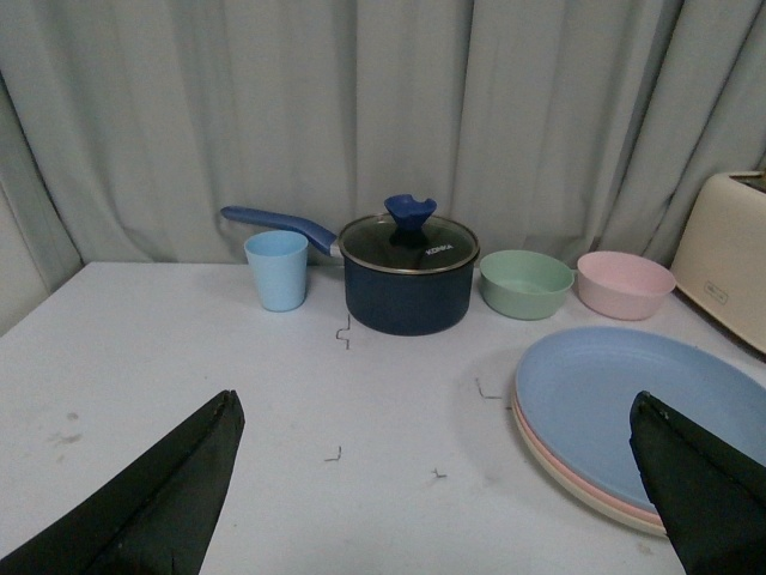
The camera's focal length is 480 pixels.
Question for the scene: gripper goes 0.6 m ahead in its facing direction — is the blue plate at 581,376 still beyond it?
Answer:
no
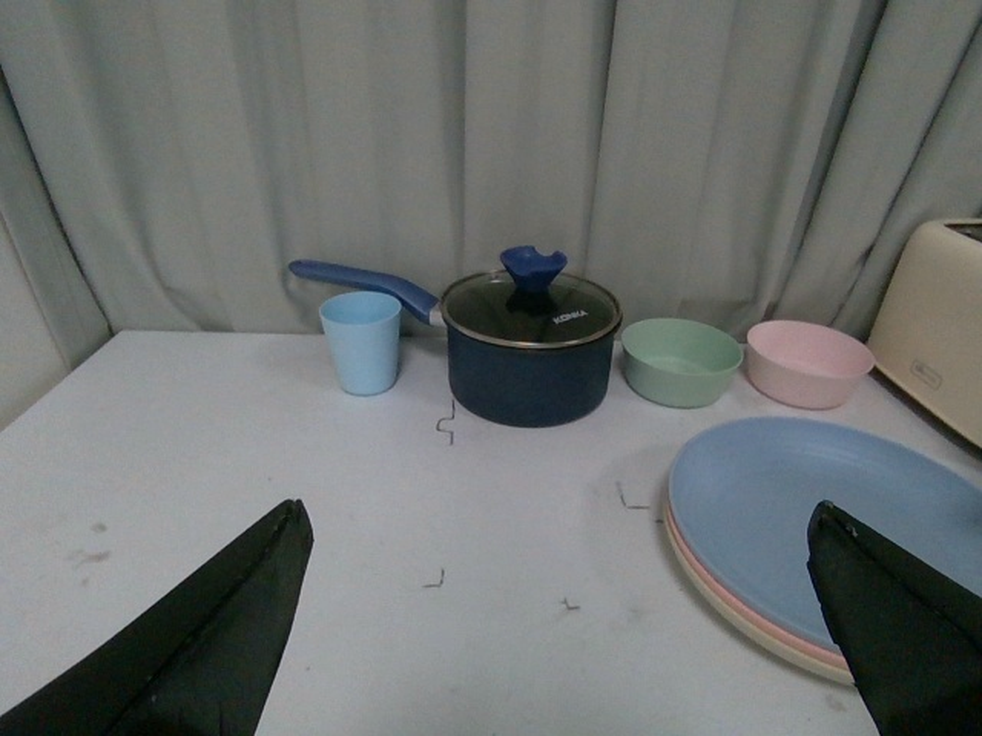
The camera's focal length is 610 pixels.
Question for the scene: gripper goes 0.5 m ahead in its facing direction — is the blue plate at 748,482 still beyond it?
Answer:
no
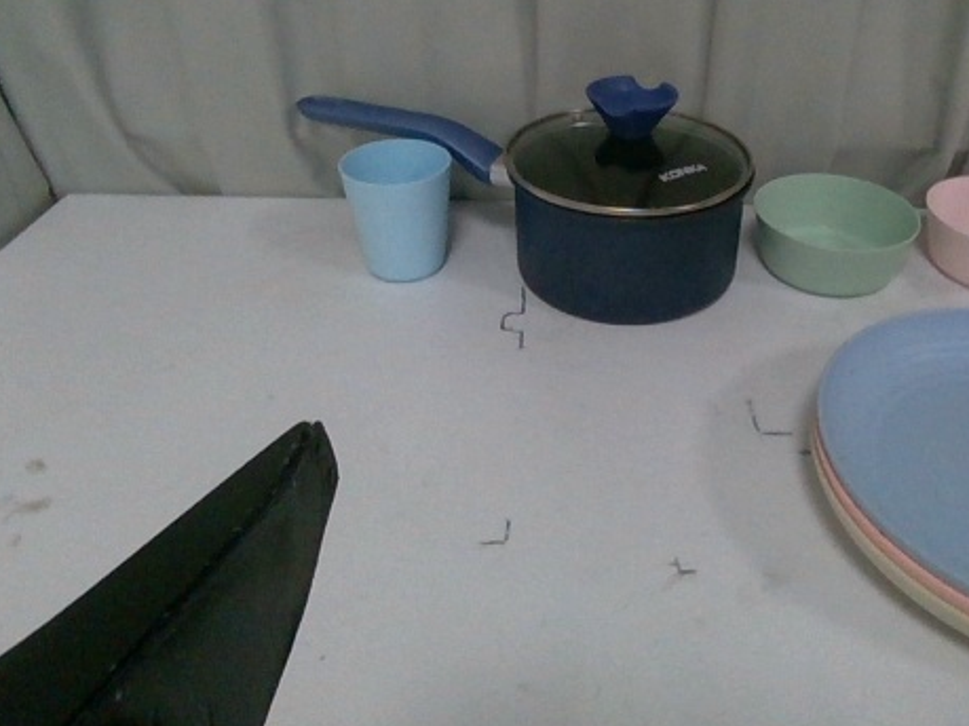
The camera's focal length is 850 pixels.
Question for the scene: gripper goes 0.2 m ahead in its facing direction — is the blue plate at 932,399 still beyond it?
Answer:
yes
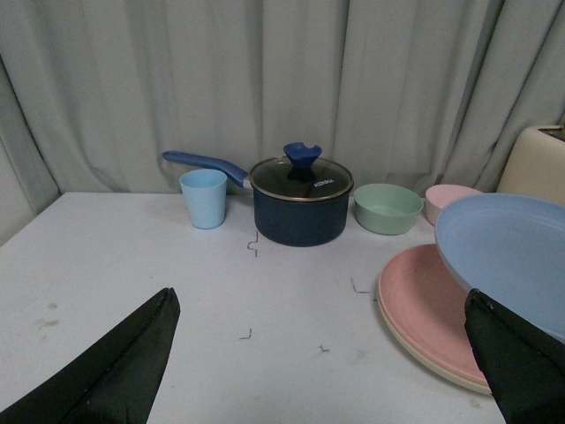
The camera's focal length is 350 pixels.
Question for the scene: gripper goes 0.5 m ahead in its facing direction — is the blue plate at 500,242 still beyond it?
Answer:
no
